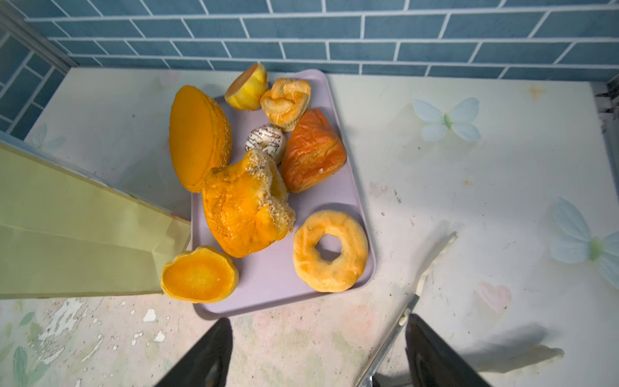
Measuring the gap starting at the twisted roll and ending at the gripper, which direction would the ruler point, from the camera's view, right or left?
right
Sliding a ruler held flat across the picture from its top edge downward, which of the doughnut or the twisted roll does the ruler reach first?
the twisted roll
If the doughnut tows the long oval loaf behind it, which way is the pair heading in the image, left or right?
right
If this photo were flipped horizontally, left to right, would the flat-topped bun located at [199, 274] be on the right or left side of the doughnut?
right
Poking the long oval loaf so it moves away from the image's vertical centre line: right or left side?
right
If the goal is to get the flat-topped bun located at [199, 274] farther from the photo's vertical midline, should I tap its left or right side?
right
